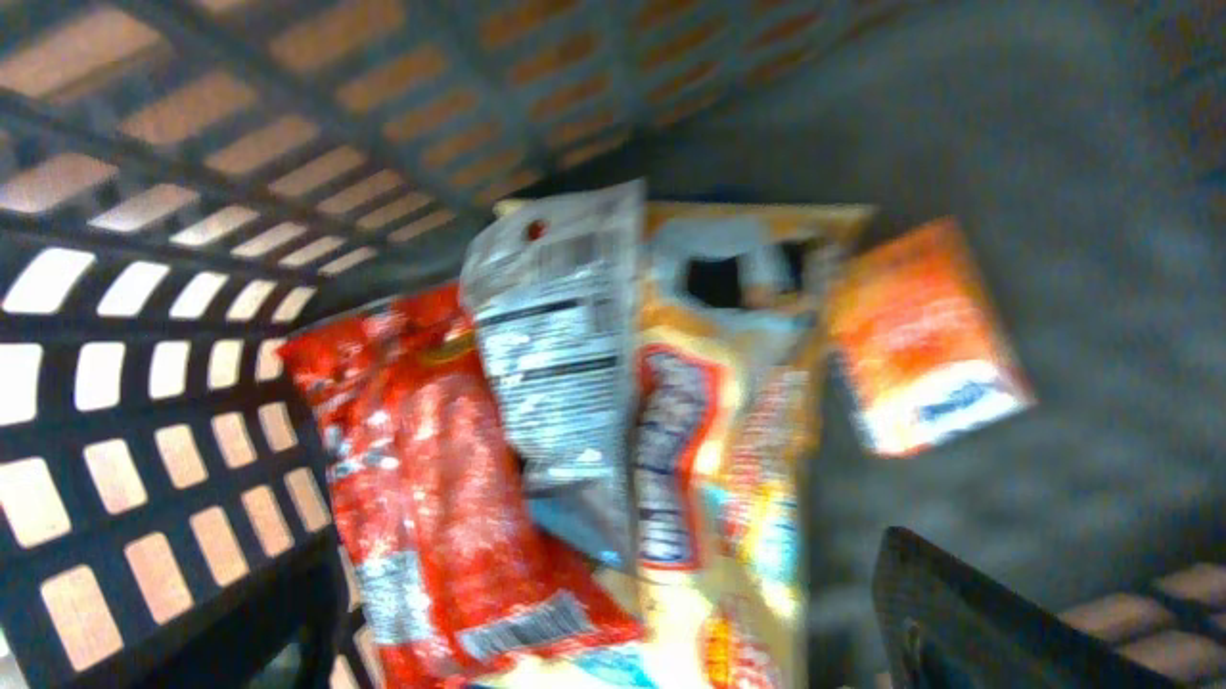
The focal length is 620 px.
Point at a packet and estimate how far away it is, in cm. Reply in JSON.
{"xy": [550, 259], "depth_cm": 21.3}
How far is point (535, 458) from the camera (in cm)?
21.3
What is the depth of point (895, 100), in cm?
24.2
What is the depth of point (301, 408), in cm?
26.2
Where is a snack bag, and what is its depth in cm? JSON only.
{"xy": [930, 364], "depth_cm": 22.3}
